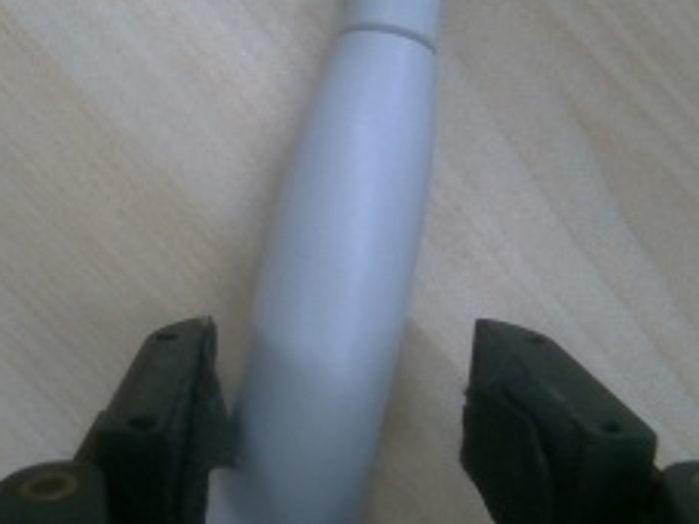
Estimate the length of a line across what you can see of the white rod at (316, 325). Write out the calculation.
Actual size ≈ 2.4 cm
Edge pixels: (255, 312), (396, 343)
Apparent size = √((396 − 255)² + (343 − 312)²) = 144 px
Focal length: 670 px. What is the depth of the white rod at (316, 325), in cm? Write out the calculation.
Depth = focal length × actual size / apparent size = 670 × 2.4 / 144 = 11.2 cm
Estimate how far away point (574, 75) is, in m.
0.124
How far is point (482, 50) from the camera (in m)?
0.122
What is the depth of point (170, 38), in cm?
11.8
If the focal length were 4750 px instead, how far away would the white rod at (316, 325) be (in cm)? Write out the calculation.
Depth = focal length × actual size / apparent size = 4750 × 2.4 / 144 = 79.2 cm
